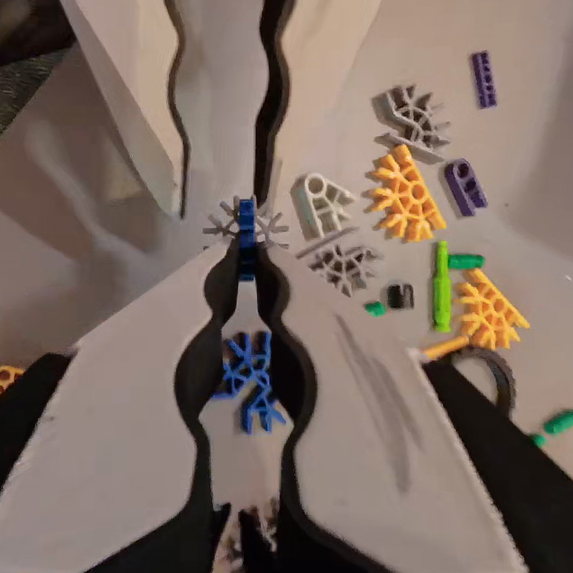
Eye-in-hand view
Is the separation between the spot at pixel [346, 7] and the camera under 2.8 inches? no
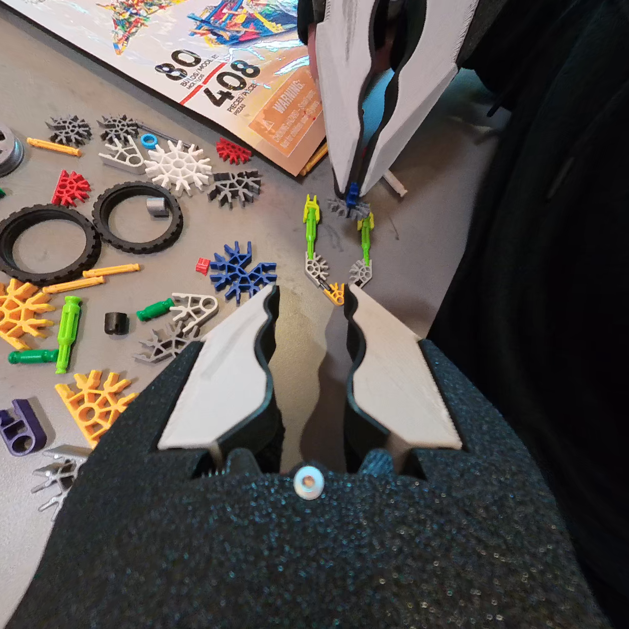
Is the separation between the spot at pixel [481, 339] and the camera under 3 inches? no
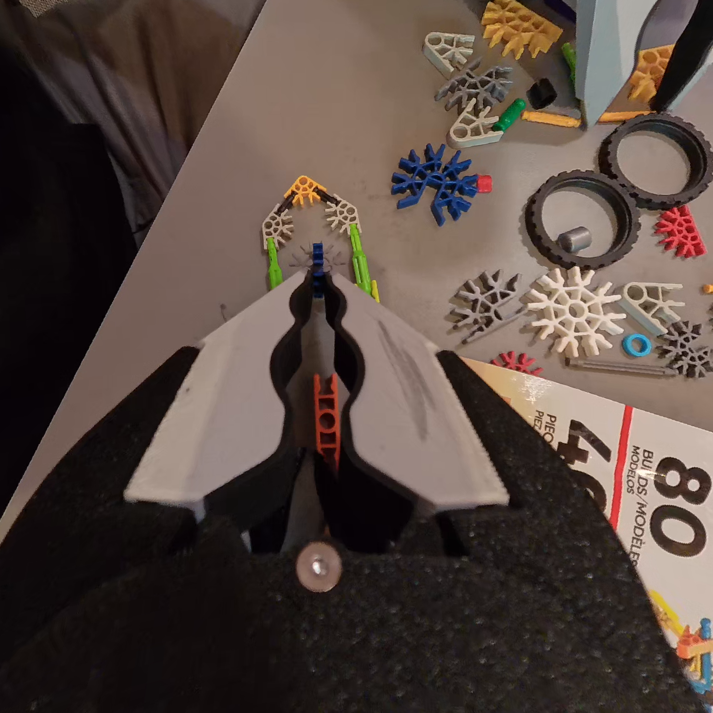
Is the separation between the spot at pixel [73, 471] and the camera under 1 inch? no
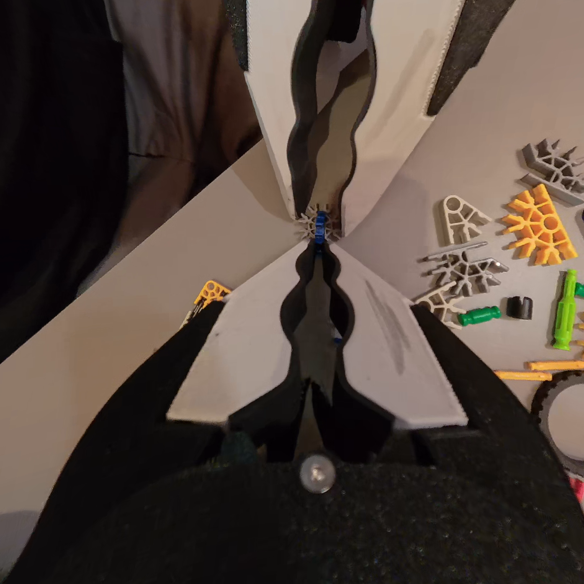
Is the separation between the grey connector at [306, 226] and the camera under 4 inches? no
